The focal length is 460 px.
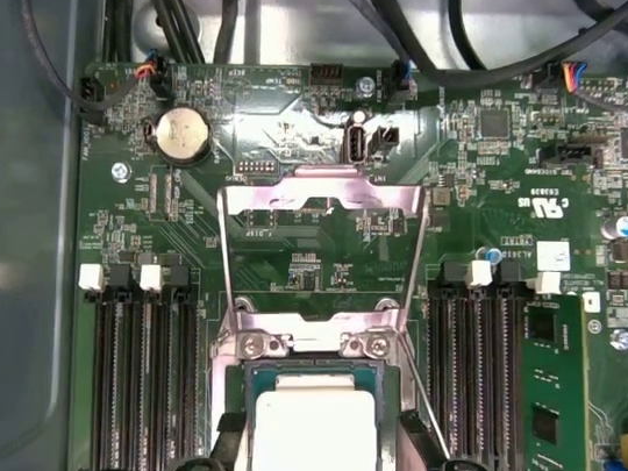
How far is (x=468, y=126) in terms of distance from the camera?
18.7 cm

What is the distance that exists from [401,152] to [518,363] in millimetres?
91

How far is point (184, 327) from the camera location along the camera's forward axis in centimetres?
16.9

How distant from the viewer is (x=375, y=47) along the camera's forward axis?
0.201 m

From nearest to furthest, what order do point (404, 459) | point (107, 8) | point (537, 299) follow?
point (404, 459) < point (537, 299) < point (107, 8)

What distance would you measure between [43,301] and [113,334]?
0.087 feet

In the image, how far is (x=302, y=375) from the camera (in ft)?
0.546

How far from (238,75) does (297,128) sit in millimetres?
31

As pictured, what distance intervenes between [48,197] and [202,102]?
66 millimetres

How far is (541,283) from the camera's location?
163 millimetres

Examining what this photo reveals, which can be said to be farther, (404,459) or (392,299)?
(392,299)

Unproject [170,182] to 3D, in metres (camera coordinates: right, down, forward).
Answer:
(-0.055, -0.021, 0.175)

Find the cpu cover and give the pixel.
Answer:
(322, 198)

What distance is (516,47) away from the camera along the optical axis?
0.205m

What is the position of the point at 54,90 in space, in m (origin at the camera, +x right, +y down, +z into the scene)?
(-0.092, -0.052, 0.159)

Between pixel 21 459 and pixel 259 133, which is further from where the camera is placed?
pixel 259 133

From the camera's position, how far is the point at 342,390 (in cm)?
16.4

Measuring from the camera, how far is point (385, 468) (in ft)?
0.543
